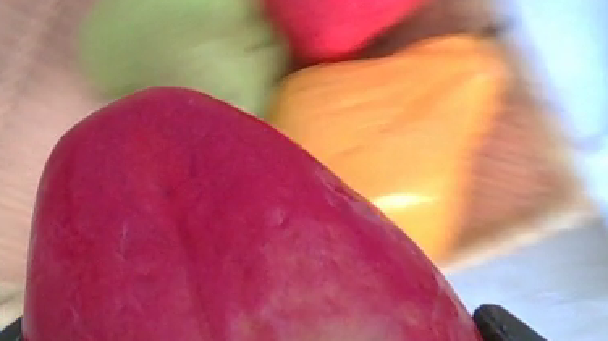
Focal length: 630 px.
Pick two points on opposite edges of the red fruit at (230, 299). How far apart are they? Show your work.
Real size ≈ 5.7 cm
Endpoints: (26, 299), (456, 299)
Apparent size = 456 − 26 = 430 px
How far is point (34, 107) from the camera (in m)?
0.225
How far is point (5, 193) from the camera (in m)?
0.215
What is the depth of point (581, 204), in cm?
20.1
